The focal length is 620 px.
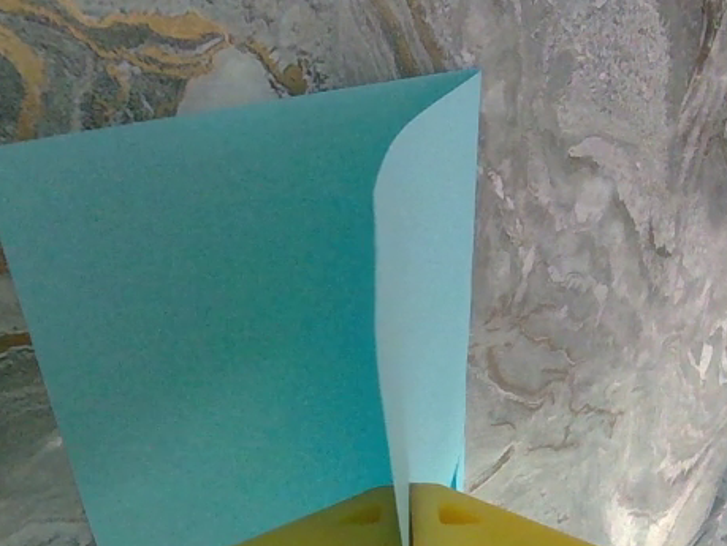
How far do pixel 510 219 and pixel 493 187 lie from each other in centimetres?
1.4

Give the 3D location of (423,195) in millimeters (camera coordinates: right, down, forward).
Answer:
(13, -16, 130)

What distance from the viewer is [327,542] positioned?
0.072 m

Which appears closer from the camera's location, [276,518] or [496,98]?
[276,518]

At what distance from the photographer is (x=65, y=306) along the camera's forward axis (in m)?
0.087

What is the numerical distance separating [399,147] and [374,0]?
0.026m

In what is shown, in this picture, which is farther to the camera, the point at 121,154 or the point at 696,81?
the point at 696,81

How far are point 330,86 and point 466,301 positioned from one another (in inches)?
2.83

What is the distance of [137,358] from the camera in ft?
0.313

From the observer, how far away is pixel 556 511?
0.259m

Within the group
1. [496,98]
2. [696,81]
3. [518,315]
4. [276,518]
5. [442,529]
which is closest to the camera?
[442,529]

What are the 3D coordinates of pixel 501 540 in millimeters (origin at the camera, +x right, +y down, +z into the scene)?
(16, 31, 71)

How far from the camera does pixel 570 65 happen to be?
16.1cm

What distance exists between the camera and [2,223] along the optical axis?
0.260ft

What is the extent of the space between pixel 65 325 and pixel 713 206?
293 millimetres

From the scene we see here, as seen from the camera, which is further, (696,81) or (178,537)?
(696,81)

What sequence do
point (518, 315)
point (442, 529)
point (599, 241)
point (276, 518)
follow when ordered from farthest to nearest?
1. point (599, 241)
2. point (518, 315)
3. point (276, 518)
4. point (442, 529)

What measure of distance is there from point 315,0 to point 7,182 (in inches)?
2.12

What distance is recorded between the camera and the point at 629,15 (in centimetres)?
17.5

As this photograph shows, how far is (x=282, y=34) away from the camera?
9.9 centimetres

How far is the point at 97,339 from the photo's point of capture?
0.297 ft

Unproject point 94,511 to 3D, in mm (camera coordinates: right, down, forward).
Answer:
(-43, 38, 100)

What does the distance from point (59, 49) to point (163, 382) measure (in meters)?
0.050
